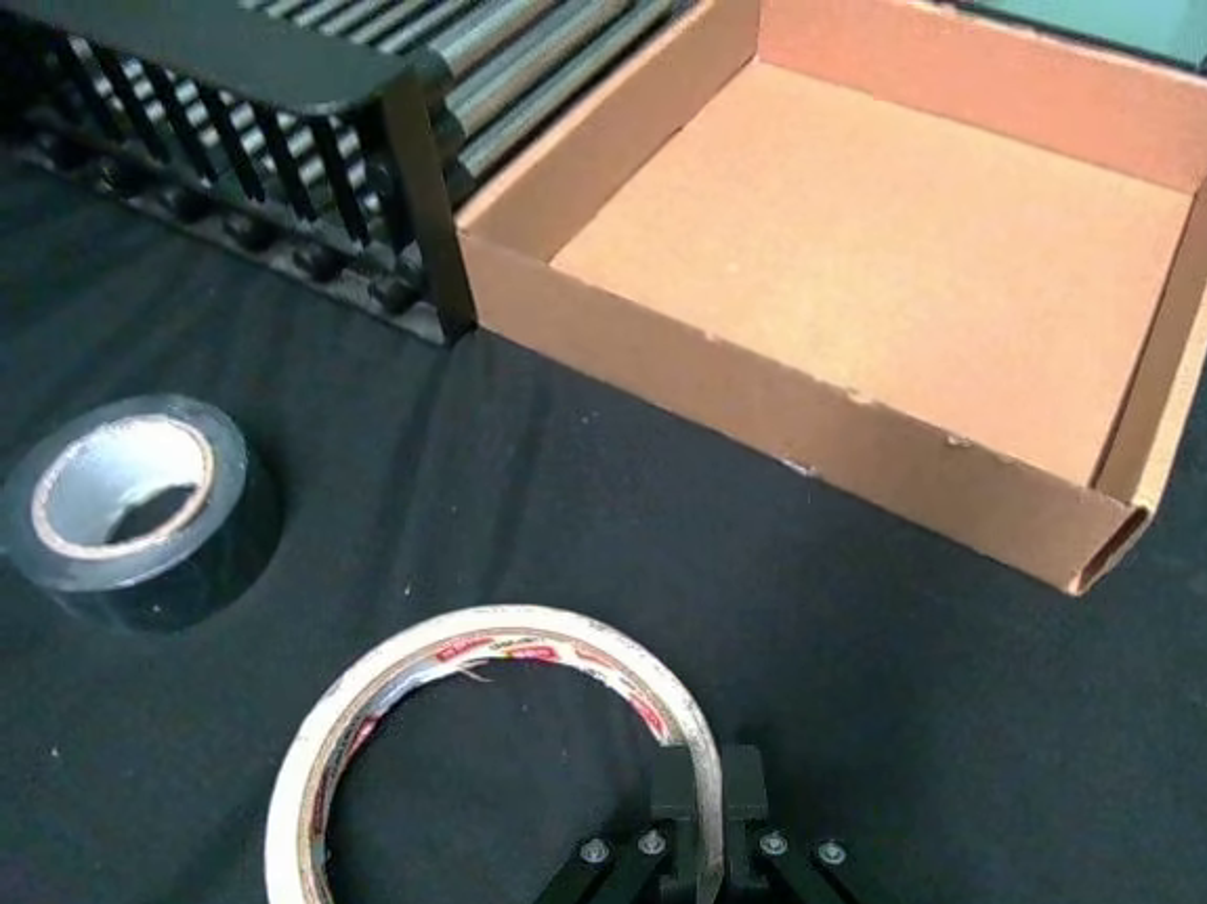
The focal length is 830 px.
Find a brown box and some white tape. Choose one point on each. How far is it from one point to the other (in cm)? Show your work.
Brown box: pixel (912, 246), depth ≈ 29.1 cm
White tape: pixel (441, 649), depth ≈ 19.3 cm
Offset in the image plane ≈ 18.7 cm
Depth offset = 29.1 − 19.3 = 9.8 cm
Straight-line distance = √(offset in the image plane² + depth offset²) = √(18.7² + 9.8²) = 21.1 cm
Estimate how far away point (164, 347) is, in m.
0.26
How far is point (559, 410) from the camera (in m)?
0.25
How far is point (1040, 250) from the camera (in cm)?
29.1
